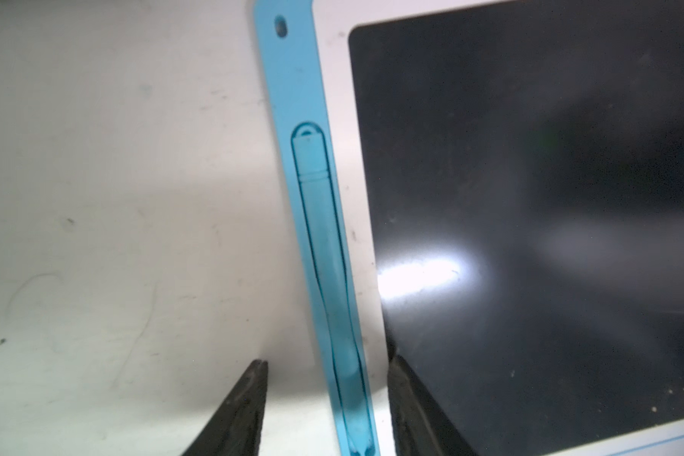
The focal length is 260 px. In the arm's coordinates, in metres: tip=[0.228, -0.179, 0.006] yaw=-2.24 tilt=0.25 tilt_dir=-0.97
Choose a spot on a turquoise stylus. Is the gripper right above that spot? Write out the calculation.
Turquoise stylus: at (316, 189)
Spot straight below the gripper: (327, 369)
Offset right in the image: about -0.004 m
Offset up in the image: about 0.063 m
Image right, in the arm's axes = (cos(yaw), sin(yaw)) = (cos(-2.24), sin(-2.24)) = (-0.620, -0.784)
Image up, in the arm's axes = (-sin(yaw), cos(yaw)) = (0.784, -0.620)
Move = offset right * image right + offset up * image up = -0.004 * (-0.620, -0.784) + 0.063 * (0.784, -0.620) = (0.052, -0.036) m
Target = tip + move = (0.228, -0.179) + (0.052, -0.036) = (0.280, -0.215) m
Length of the move = sqrt(0.052^2 + (-0.036)^2) = 0.063 m
Lined up (within 0.02 m)? 0.063 >= 0.02, so no
